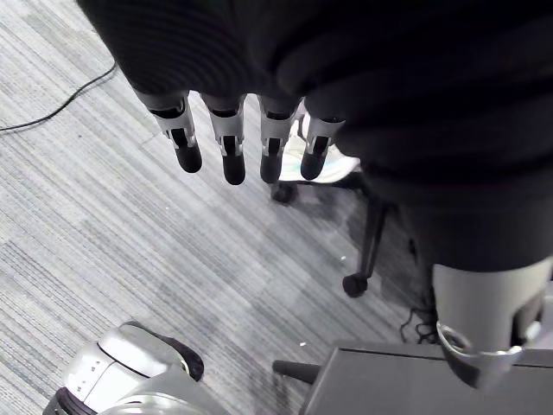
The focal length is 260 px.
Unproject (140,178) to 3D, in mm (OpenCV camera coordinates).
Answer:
(-344, -92, 628)

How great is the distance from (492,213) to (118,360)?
30.4 cm

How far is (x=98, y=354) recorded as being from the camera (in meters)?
0.24

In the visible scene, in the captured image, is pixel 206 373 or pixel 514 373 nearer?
pixel 514 373

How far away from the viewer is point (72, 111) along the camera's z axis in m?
0.62

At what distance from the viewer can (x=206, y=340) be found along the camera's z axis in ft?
1.90

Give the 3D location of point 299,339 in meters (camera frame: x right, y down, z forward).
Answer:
(0.040, 0.306, 0.652)

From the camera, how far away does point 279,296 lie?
2.189 feet

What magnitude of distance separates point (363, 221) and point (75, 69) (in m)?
0.89

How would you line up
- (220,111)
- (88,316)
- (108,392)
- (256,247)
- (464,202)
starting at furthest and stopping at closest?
(256,247), (88,316), (108,392), (220,111), (464,202)

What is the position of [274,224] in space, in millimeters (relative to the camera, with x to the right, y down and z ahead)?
(-25, 22, 722)

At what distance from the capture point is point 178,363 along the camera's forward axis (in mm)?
277

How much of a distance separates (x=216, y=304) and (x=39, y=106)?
610 millimetres

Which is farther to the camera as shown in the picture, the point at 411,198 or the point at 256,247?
the point at 256,247

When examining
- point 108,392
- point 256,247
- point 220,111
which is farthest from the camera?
point 256,247

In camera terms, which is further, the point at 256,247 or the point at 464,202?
the point at 256,247

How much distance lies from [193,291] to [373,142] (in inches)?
24.07

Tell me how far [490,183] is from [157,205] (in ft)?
2.18

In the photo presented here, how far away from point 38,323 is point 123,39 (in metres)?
0.64

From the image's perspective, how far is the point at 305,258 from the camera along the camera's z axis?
72.3 centimetres

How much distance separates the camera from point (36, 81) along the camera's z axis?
1.990ft

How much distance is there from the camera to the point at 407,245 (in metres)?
0.88

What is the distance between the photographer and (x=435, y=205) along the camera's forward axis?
65 millimetres
